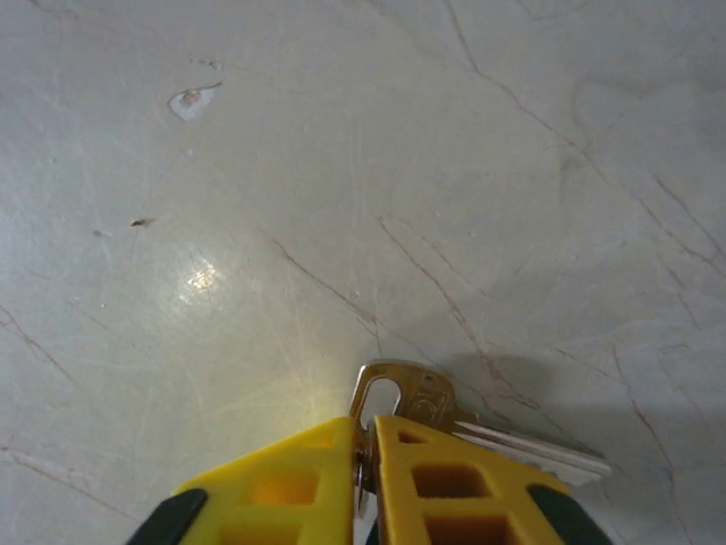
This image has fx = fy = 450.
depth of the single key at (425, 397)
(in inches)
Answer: about 3.6 inches
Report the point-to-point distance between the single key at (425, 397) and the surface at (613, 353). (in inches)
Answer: about 1.4 inches
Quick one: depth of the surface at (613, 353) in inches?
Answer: about 3.3 inches
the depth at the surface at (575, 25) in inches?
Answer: about 2.9 inches
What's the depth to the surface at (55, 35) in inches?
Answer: about 3.5 inches
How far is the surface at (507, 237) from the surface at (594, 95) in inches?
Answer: about 1.1 inches
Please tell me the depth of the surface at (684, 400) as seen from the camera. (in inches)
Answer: about 3.3 inches
